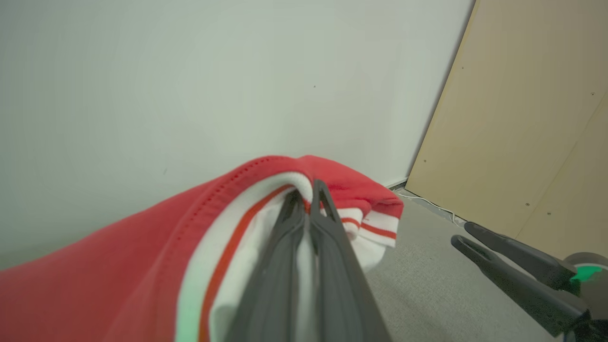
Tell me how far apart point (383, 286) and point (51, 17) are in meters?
0.487

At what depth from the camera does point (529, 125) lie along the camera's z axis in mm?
691

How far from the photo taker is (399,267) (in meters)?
0.346

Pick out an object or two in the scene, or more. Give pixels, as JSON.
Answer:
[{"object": "tan panel", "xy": [532, 119]}]

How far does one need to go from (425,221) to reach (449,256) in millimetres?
123

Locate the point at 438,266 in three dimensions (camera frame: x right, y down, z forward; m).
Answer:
(0.222, 0.165, 0.369)

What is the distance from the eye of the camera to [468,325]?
10.99 inches

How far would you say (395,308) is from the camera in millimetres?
276

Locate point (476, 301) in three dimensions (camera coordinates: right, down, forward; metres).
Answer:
(0.251, 0.196, 0.319)

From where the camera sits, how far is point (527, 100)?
2.238 feet

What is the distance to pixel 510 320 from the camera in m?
0.296

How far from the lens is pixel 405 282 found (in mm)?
317

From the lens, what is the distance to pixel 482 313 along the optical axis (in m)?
0.302
